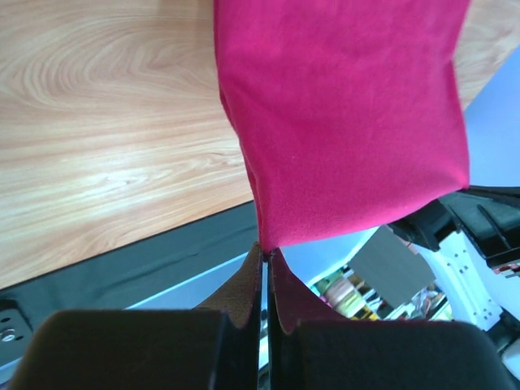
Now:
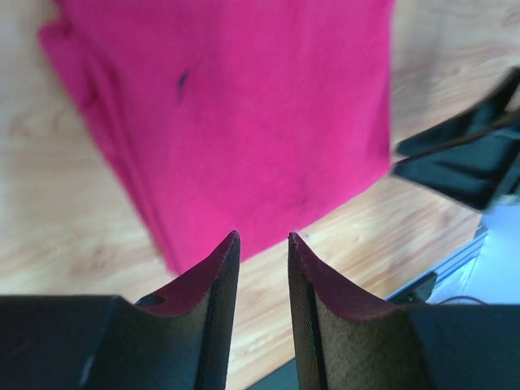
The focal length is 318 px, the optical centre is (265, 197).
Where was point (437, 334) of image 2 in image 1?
on the gripper
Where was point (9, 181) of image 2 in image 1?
out of view
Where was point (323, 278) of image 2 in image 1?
on the gripper
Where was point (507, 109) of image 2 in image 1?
out of view
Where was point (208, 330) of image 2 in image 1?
on the gripper
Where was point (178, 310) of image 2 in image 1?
on the gripper
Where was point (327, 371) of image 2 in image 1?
on the gripper
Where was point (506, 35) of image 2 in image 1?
out of view
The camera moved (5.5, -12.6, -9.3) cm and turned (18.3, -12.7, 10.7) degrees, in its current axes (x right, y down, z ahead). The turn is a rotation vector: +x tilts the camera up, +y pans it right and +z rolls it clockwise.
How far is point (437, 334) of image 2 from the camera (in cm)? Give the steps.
In image 1: it moves with the camera, so can't triangulate
Depth: about 3.1 cm
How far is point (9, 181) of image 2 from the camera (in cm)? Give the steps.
In image 1: out of view, so can't triangulate
Depth: about 17.8 cm
